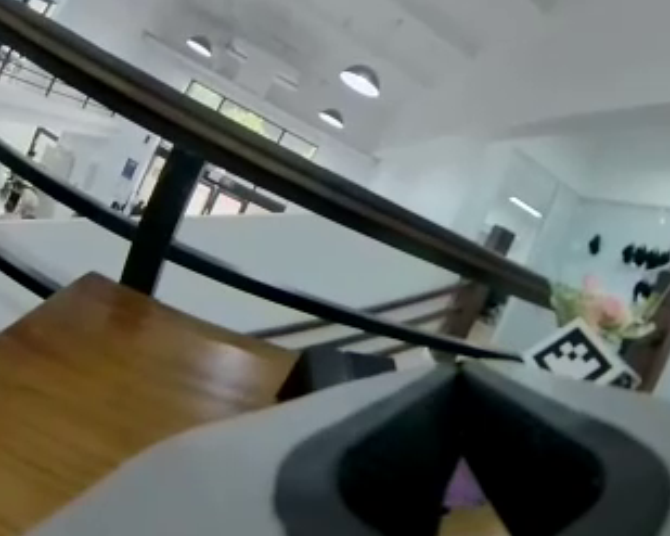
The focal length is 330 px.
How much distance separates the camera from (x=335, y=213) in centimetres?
61.8

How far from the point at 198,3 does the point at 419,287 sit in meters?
6.472

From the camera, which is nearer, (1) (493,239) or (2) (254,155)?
(2) (254,155)

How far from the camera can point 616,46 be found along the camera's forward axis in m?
1.702

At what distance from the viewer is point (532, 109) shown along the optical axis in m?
2.596

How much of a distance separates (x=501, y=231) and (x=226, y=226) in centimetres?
235.0

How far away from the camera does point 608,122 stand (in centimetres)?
187.7

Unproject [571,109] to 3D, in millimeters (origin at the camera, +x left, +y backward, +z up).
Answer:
(-2009, -2115, 1373)

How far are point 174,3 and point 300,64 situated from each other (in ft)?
8.999

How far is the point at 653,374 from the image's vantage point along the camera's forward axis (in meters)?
1.289

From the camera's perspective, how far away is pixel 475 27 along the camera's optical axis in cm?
347.5

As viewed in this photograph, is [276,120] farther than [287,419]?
Yes

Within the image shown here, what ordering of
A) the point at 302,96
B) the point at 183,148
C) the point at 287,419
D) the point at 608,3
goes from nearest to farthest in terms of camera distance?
1. the point at 287,419
2. the point at 183,148
3. the point at 608,3
4. the point at 302,96

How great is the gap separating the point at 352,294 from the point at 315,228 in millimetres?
559

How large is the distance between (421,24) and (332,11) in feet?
5.221

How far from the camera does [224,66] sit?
6.152 m

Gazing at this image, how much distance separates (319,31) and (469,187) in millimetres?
3962

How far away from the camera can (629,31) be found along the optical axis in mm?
1572

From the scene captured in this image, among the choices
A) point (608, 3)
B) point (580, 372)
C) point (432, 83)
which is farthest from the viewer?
point (432, 83)

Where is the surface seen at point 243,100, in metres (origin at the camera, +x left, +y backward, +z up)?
(2.085, -6.558, 3.386)

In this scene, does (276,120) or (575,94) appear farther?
(276,120)

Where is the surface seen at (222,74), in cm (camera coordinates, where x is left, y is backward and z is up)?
(258.1, -632.1, 385.1)

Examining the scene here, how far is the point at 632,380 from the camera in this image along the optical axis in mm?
210
